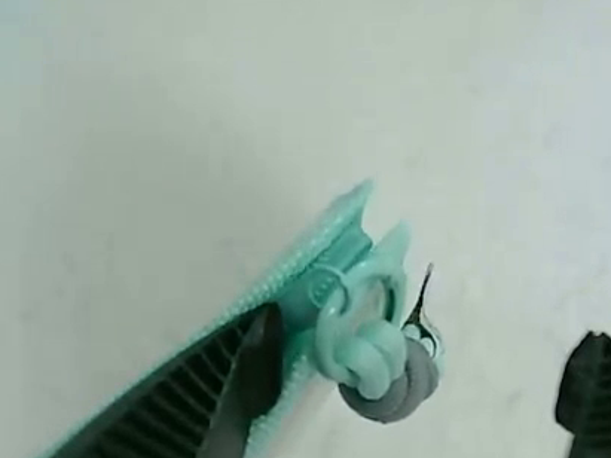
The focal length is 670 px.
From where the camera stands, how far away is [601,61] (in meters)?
0.28

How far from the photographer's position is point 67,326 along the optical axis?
1.011ft

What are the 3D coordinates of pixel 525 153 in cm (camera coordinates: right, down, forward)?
(9.3, -3.2, 28.1)

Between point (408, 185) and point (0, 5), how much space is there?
0.21 meters

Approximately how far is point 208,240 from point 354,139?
79 millimetres

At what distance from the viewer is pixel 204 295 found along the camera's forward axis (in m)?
0.30

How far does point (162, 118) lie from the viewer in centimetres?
30.9

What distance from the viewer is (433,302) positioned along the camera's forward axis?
0.28 metres

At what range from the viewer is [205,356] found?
116 millimetres

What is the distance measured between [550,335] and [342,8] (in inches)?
6.58

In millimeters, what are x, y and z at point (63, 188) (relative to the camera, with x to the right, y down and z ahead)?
(-112, -19, 314)

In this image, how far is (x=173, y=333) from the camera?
0.983 ft

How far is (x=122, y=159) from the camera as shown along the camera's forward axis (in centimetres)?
31.1

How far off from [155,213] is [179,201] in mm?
12

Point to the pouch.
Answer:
[342, 235]
